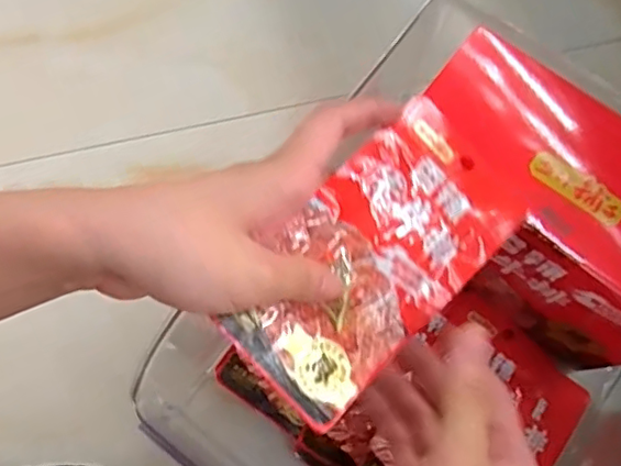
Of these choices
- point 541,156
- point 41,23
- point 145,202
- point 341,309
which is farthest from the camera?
point 41,23

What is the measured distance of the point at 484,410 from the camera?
0.27 meters

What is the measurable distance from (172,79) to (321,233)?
300 millimetres

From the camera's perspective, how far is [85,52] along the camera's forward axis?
0.52 m

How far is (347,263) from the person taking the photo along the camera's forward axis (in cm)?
29.3

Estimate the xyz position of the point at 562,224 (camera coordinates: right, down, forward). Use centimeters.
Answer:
(12.1, -0.4, 31.5)

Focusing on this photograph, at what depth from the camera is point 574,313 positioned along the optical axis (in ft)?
1.18

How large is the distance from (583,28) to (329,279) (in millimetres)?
370

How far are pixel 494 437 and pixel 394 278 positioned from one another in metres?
0.08

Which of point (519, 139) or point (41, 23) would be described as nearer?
point (519, 139)

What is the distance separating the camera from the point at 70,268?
9.33 inches

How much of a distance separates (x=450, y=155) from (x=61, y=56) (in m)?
0.35

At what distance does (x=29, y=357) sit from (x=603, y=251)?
358 mm

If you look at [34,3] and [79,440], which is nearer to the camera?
[79,440]

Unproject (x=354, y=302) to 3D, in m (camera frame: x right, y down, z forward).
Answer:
(0.020, 0.031, 0.294)

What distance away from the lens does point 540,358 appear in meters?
0.44

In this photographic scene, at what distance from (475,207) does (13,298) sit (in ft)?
0.67

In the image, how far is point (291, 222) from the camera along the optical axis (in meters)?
0.29

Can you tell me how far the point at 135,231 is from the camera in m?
0.23

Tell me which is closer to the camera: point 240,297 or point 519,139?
point 240,297

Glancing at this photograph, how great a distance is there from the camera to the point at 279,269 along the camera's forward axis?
254 mm

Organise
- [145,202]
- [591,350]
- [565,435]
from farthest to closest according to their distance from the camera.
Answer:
[565,435] → [591,350] → [145,202]

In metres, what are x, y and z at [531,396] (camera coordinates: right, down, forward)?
(0.145, 0.107, 0.429)
